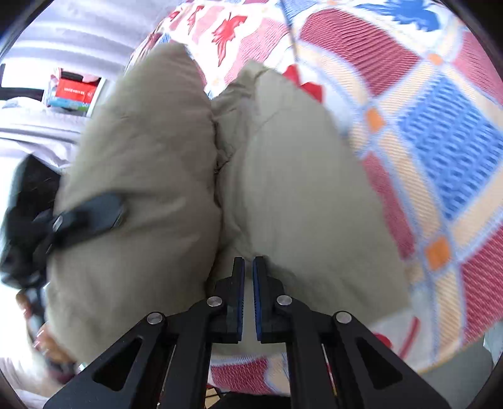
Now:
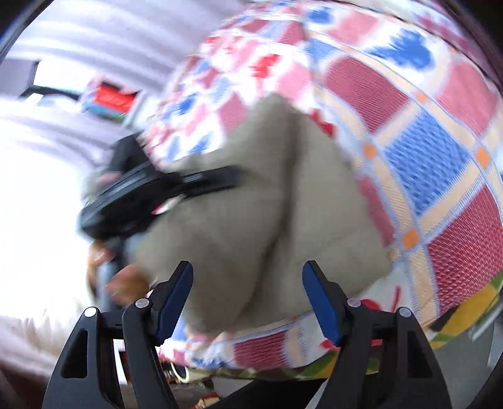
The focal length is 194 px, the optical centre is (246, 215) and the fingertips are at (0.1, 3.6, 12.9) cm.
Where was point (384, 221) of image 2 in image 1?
[399, 224]
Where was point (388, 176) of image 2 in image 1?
[404, 157]
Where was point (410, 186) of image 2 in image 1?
[435, 174]
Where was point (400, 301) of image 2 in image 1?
[418, 337]
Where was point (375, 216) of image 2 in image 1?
[388, 216]
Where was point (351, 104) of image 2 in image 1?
[343, 58]
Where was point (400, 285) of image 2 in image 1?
[419, 316]
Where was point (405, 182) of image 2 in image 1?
[429, 168]
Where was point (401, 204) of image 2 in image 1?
[425, 199]
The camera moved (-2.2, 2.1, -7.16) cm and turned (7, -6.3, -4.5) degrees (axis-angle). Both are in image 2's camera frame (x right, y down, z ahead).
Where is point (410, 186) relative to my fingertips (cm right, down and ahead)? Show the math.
In image 1: (435, 174)
Lens distortion: too large to triangulate
Estimated depth: about 14.3 cm
Right of the camera: about 16.6 cm
Down from the camera: about -2.9 cm
From the fingertips = (right, down, depth) - fingertips = (16.6, -2.9, 14.3) - (0.1, 3.6, 12.9) = (16.5, -6.5, 1.4) cm
Would the fingertips close on that exact spot? no
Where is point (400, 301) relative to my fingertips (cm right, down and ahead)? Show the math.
In image 1: (418, 337)
Lens distortion: too large to triangulate
Estimated depth: about 11.5 cm
Right of the camera: about 13.4 cm
Down from the camera: about 7.5 cm
From the fingertips = (right, down, depth) - fingertips = (13.4, 7.5, 11.5) - (0.1, 3.6, 12.9) = (13.3, 3.9, -1.4) cm
Would the fingertips close on that exact spot? no
